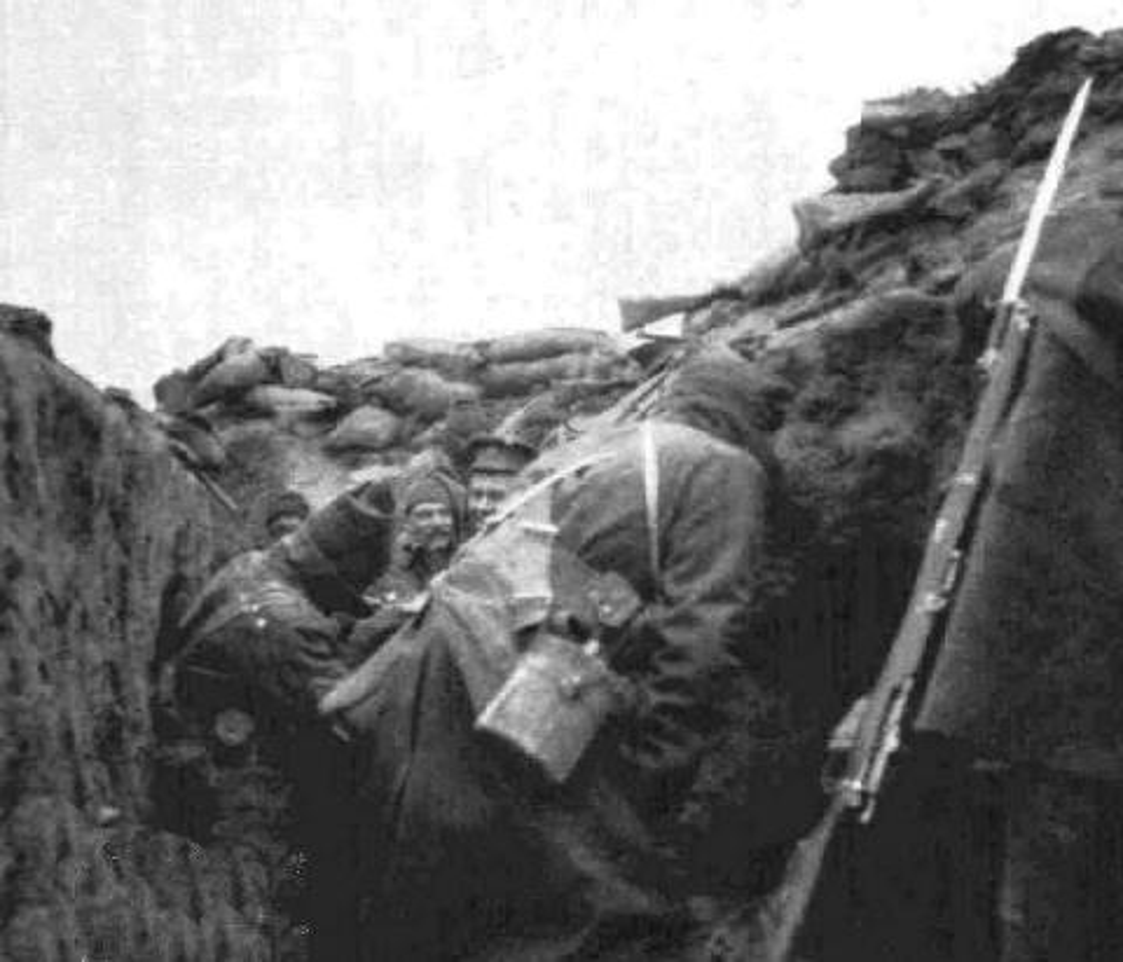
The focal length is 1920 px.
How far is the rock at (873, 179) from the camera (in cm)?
883.6
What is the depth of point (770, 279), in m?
8.891
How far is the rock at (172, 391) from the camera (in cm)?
1173.4
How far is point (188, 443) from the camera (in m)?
8.961
